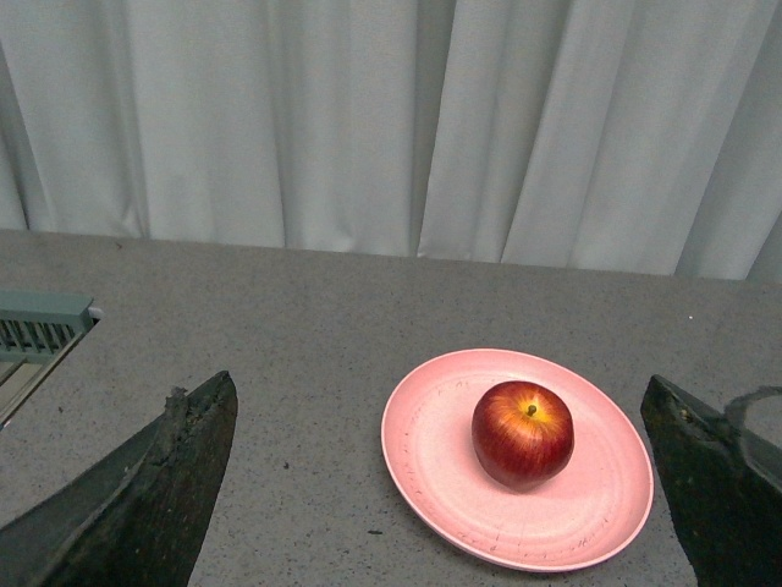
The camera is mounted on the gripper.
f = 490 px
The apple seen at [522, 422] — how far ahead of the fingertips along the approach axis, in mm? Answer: 195 millimetres
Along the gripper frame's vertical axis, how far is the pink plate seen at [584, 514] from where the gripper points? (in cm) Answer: down 26.9 centimetres
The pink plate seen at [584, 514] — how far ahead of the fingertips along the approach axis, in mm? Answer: 167 millimetres
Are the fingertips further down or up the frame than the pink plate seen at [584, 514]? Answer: up
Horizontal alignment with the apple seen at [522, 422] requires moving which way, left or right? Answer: right
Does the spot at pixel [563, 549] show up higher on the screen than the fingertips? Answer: no
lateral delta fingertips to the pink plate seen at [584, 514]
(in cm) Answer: right 14.3 centimetres
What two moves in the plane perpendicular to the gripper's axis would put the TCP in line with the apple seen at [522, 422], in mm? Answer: right 91 millimetres / down 198 millimetres
